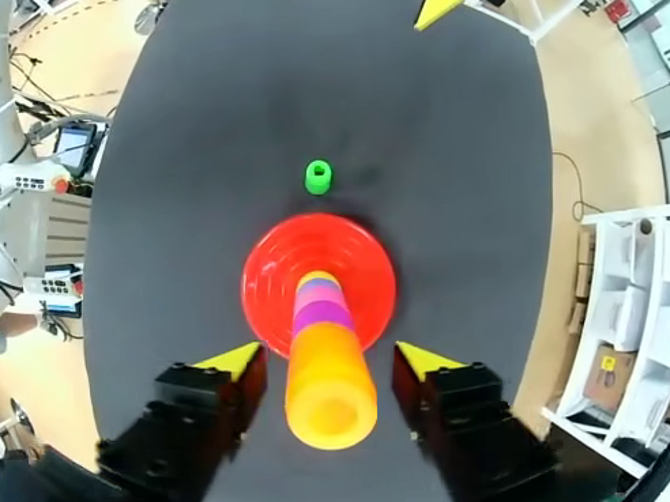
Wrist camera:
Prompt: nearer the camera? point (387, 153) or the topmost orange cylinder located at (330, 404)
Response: topmost orange cylinder located at (330, 404)

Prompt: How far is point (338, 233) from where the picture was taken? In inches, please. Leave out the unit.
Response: 12.2

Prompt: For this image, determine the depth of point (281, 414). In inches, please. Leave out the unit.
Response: 13.0

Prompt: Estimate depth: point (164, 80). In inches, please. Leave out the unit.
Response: 12.1

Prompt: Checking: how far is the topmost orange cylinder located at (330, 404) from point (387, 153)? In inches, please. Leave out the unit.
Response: 12.1

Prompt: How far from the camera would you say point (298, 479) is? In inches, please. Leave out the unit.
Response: 13.1

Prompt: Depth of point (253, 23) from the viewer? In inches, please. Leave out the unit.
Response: 12.5

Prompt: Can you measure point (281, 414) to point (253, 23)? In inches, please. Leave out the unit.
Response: 21.8

